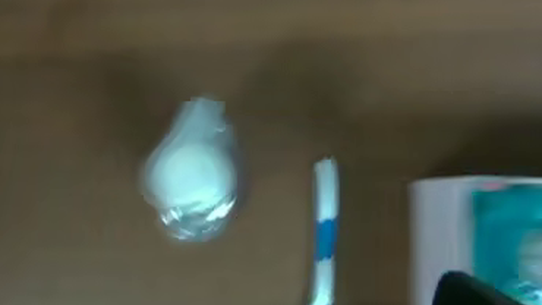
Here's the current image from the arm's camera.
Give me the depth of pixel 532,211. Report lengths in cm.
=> 27.6
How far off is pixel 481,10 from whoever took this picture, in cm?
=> 42.2
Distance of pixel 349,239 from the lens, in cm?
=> 40.2
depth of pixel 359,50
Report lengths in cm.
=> 41.7
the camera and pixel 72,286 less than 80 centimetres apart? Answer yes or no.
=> Yes.
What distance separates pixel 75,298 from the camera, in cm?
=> 39.3
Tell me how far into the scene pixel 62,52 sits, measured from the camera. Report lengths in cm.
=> 41.2
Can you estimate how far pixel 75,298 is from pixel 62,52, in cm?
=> 21.8
